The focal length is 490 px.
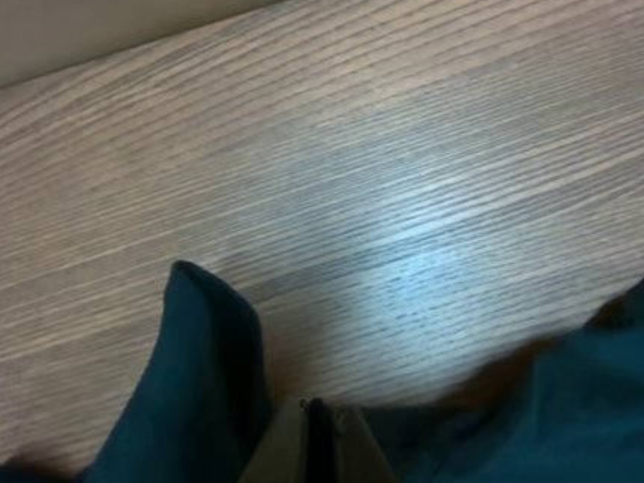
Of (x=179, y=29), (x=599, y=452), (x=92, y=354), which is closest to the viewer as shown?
(x=599, y=452)

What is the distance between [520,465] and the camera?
25.0 centimetres

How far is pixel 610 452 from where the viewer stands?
251mm

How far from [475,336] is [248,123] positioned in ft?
0.587

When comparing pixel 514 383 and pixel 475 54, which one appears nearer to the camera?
pixel 514 383

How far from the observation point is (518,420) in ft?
0.824

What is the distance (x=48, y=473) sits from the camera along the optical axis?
27.1 centimetres

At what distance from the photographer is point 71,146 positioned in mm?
296

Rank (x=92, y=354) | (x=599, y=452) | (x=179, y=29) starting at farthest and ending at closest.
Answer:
(x=179, y=29) → (x=92, y=354) → (x=599, y=452)

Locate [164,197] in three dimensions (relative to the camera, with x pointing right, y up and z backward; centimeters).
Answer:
(-9.3, 2.6, -28.9)

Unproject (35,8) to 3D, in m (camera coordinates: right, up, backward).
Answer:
(-0.149, 0.121, -0.254)

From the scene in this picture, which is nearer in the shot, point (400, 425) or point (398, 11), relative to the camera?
point (400, 425)

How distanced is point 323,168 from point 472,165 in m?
0.085

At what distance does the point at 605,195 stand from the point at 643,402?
11.3 cm

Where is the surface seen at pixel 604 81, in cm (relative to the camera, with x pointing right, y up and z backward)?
(16.4, 9.3, -28.2)

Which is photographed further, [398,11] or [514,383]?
[398,11]

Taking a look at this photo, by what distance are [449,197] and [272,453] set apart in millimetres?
231

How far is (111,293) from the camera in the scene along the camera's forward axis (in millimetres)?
283

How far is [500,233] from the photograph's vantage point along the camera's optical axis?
0.274 meters

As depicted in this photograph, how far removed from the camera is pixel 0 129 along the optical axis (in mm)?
300

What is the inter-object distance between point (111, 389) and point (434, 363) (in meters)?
0.183

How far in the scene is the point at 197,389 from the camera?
277mm

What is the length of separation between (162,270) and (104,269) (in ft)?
0.116
